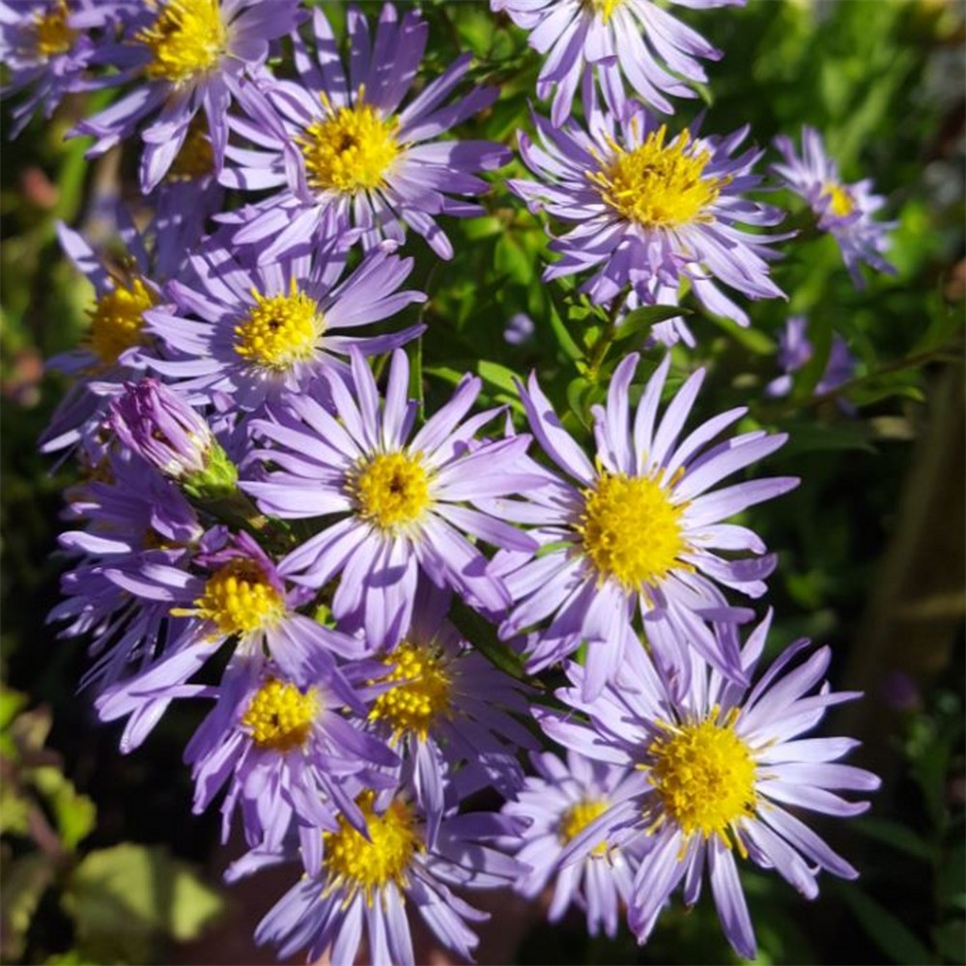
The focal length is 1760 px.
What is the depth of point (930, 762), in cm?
20.4
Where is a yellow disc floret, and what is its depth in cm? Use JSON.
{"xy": [659, 182], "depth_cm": 16.1}
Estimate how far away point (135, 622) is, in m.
0.16
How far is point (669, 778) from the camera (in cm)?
16.1
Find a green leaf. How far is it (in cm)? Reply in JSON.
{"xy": [646, 320], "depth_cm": 15.8}
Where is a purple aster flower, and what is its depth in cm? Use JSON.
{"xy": [720, 777], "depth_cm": 16.0}
